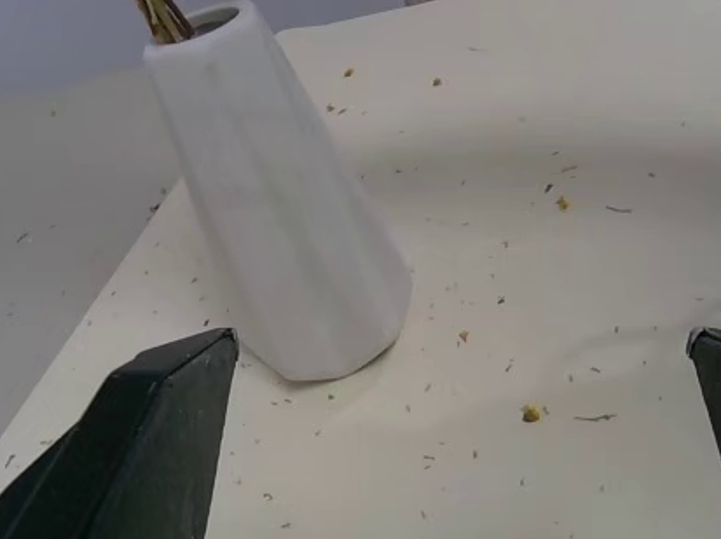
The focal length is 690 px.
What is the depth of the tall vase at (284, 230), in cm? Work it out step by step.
Actual size ≈ 13.7 cm
Edge pixels: (182, 43), (359, 367)
Size in pixels = sqrt((359 - 182)^2 + (367 - 43)^2) = 369 px
Distance = focal length * actual size / size in pixels = 690 * 13.7 / 369 = 25.6 cm
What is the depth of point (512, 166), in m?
0.379
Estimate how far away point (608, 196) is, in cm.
33.7
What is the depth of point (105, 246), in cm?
43.8
